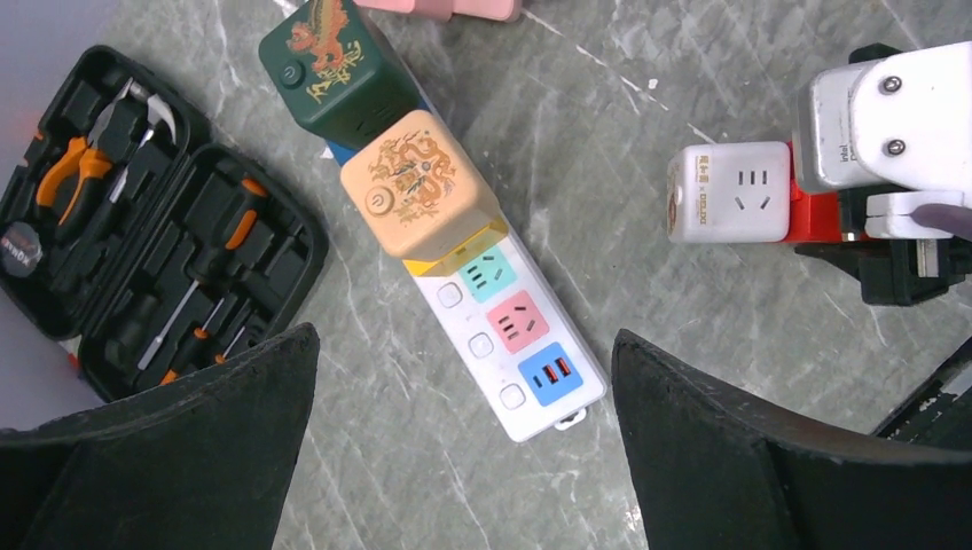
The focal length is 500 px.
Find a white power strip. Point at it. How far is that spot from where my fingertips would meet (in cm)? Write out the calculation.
Where the fingertips would meet: at (464, 336), depth: about 14.9 cm
White power strip: at (541, 390), depth: about 34.1 cm
Ahead = object depth - fingertip depth = 34.1 - 14.9 = 19.2 cm
Right of the fingertips: about 4.5 cm
Down from the fingertips: about 6.0 cm
Distance = sqrt(ahead^2 + right^2 + down^2) = sqrt(19.2^2 + 4.5^2 + 6.0^2) = 20.6 cm
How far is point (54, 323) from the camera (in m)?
0.458
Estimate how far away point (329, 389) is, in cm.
41.8
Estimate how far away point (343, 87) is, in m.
0.245
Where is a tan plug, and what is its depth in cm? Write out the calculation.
Position in the image: (423, 197)
Edges: (374, 233), (473, 164)
Apparent size = sqrt((473 - 374)^2 + (233 - 164)^2) = 121 px
Physical size: about 5.8 cm
Depth = focal length * physical size / apparent size = 500 * 5.8 / 121 = 24.0 cm
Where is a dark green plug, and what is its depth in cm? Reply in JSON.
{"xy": [332, 63], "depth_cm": 24.4}
